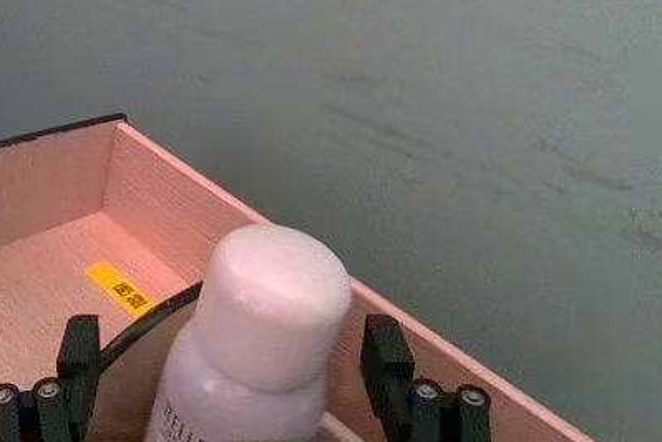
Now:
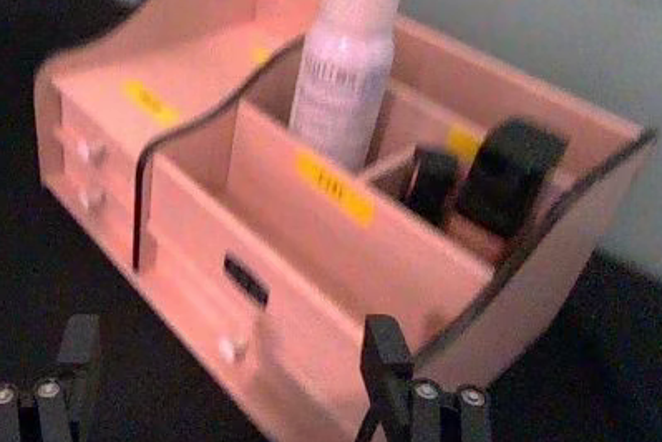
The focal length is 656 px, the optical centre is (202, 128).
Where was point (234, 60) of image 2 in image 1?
[63, 287]
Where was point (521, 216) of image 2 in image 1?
out of view
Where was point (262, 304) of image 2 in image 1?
out of view
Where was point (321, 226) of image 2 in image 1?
out of view
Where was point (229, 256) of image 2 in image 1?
out of view
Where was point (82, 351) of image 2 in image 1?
on the gripper
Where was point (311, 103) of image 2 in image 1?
out of view
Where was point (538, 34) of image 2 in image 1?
[494, 260]
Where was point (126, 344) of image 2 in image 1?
out of view
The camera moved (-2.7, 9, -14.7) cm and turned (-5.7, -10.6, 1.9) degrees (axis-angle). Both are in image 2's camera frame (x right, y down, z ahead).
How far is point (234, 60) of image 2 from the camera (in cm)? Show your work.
In image 1: (63, 287)
Lens distortion: small
Without the rotation = (63, 287) rotated by (5.7, 10.6, -1.9) degrees = (192, 219)
Parallax in y = 219 - 60 = 159 px
Pixels from centre = 219 - 128 = 91 px
Depth = (focal length × move down - pixels from centre × move ahead) / parallax = (656 × 9 - 91 × (-14.7)) / 159 = (5904 - (-1337.7)) / 159 = 7241.7 / 159 = 45.5 cm
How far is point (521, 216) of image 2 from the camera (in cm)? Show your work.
In image 1: out of view, so can't triangulate
Estimated depth ≈ 27.8 cm
